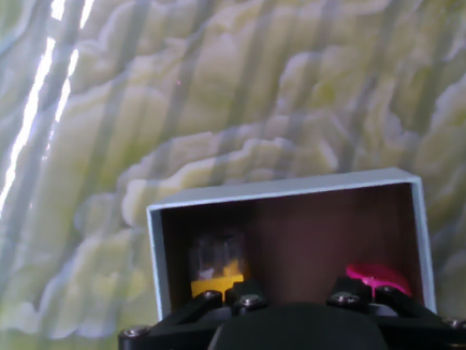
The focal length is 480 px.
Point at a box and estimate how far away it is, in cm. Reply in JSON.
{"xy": [322, 222], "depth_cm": 32.3}
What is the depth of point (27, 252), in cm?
32.5
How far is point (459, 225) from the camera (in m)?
0.326
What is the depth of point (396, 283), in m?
0.286
